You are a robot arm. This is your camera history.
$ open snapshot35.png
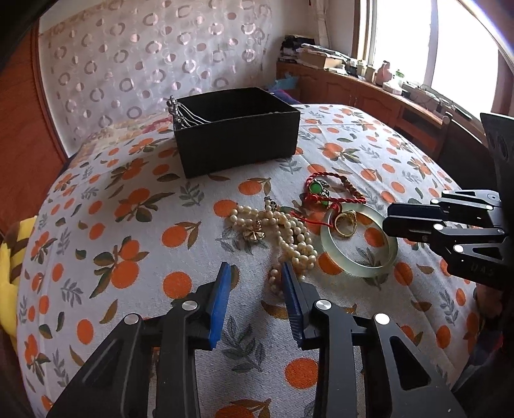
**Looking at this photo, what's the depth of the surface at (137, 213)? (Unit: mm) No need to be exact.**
The camera is 165 mm from the surface at (137, 213).

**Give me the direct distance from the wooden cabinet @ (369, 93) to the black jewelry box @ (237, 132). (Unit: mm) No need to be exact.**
The distance is about 1414 mm.

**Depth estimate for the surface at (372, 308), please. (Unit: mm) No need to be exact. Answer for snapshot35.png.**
About 109 mm.

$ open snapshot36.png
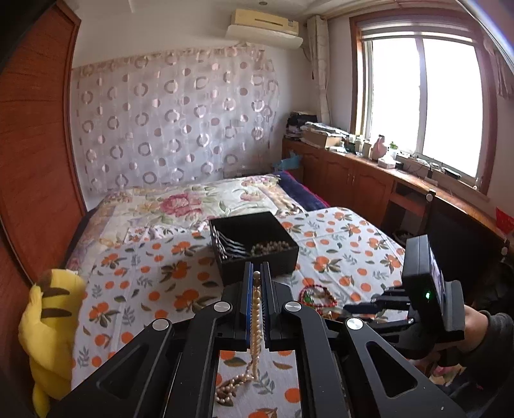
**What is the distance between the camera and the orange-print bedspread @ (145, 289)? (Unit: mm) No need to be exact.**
I'd say 281 mm.

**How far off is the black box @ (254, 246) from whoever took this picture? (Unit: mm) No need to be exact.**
The depth is 368 mm.

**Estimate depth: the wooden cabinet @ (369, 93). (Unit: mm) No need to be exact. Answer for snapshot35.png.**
Close to 1013 mm.

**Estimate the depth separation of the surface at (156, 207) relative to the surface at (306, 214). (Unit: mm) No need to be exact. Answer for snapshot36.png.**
I'd say 595 mm.

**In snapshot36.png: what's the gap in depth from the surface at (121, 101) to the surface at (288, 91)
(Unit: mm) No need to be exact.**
Looks like 630 mm.

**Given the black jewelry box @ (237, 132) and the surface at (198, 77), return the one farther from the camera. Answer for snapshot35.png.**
The surface at (198, 77), by depth.

